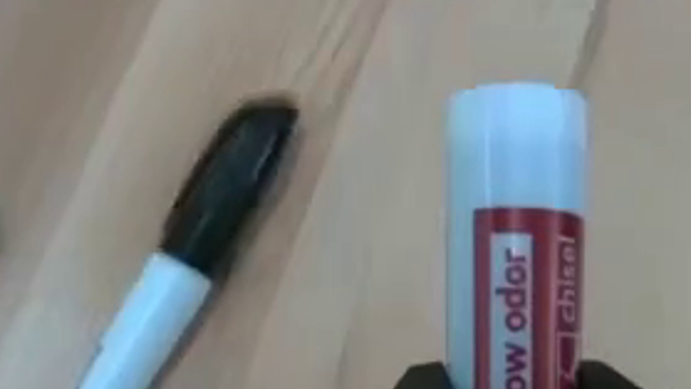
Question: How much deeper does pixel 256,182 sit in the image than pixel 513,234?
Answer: Measured from the camera, pixel 256,182 sits behind pixel 513,234 by 7.2 centimeters.

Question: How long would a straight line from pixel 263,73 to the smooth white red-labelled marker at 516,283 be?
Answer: The real-world distance between pixel 263,73 and the smooth white red-labelled marker at 516,283 is approximately 10.1 centimeters.

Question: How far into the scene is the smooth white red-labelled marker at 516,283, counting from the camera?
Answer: In camera coordinates, the smooth white red-labelled marker at 516,283 has a depth of 8.4 centimeters.

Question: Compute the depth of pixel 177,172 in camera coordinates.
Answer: Seen from the camera, pixel 177,172 lies at a depth of 16.6 centimeters.

